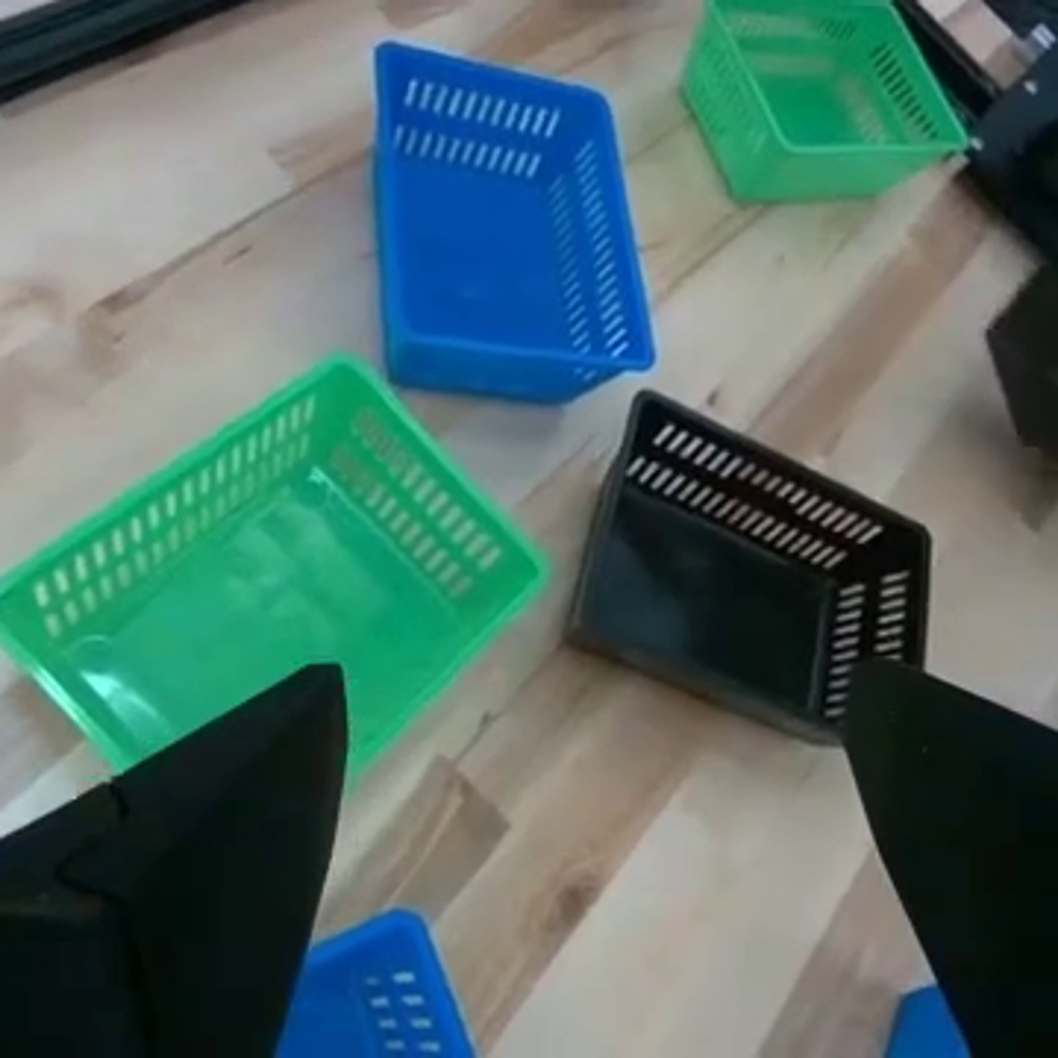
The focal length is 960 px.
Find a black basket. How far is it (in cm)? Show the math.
Location: (756, 574)
Opposite edges: (707, 699), (804, 469)
Span in the image = √((804 − 707)² + (699 − 469)²) = 250 px
Actual span ≈ 11.2 cm
Depth = focal length × actual span / span in the image = 960 × 11.2 / 250 = 43.0 cm
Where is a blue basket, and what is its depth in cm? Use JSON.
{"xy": [515, 310], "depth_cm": 46.2}
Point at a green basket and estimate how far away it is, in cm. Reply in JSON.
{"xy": [809, 86], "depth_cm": 62.4}
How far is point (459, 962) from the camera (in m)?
0.342
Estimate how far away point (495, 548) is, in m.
0.355
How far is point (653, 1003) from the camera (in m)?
0.364
